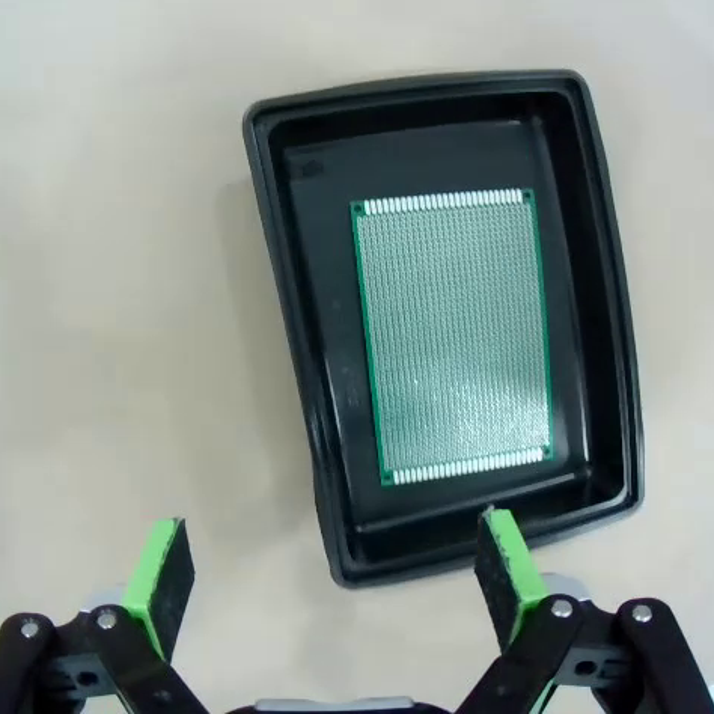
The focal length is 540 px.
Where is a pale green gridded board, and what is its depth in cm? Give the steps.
Position in the image: (448, 262)
Opposite edges: (441, 194), (472, 473)
Apparent size = √((472 - 441)² + (473 - 194)²) = 281 px
Physical size ≈ 12.1 cm
Depth = focal length · physical size / apparent size = 540 · 12.1 / 281 = 23.3 cm
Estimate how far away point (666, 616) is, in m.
0.093
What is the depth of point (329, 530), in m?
0.199
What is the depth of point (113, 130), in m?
0.205
